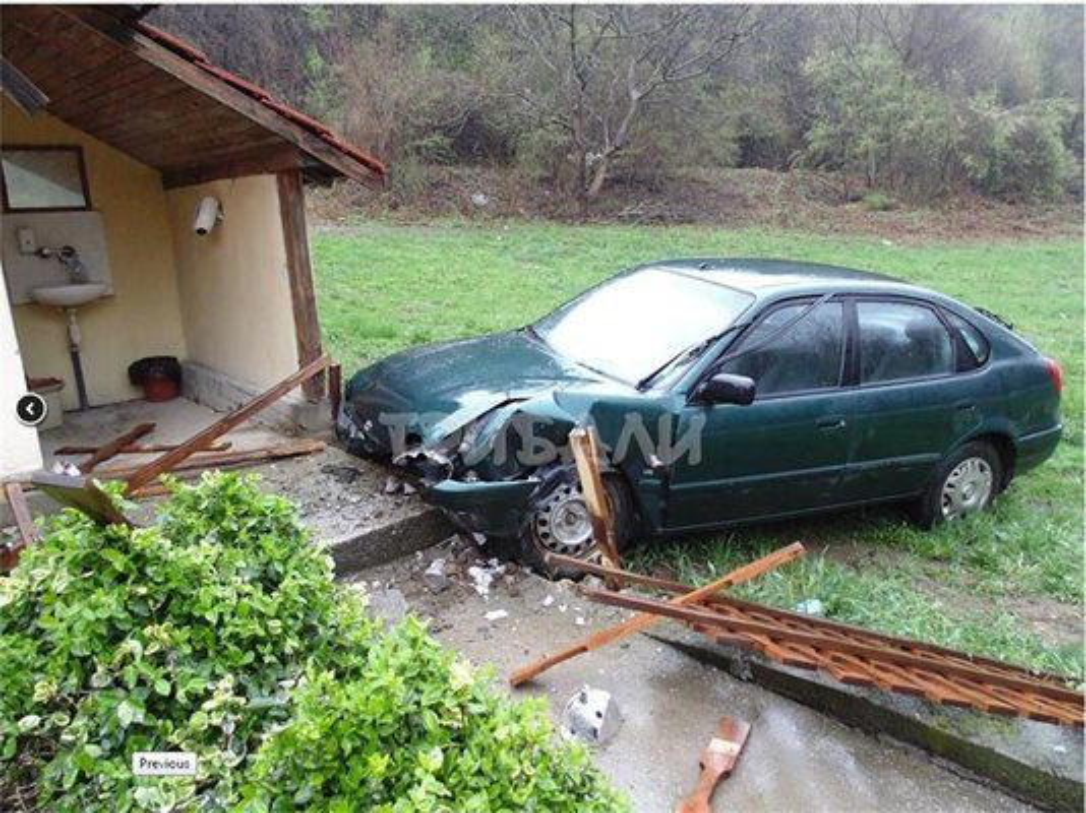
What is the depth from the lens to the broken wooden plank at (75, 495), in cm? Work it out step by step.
Opposite edges: (34, 473), (132, 525)
Physical size across the line of sight ≈ 30.8 cm
Size in pixels = √((132 - 34)² + (525 - 473)²) = 111 px
Focal length ≈ 780 px
Distance = focal length × physical size / size in pixels = 780 × 30.8 / 111 = 216.4 cm
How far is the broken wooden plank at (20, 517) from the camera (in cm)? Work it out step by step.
Opposite edges: (8, 482), (32, 543)
Physical size across the line of sight ≈ 27.1 cm
Size in pixels = √((32 - 8)² + (543 - 482)²) = 66 px
Distance = focal length × physical size / size in pixels = 780 × 27.1 / 66 = 320.3 cm
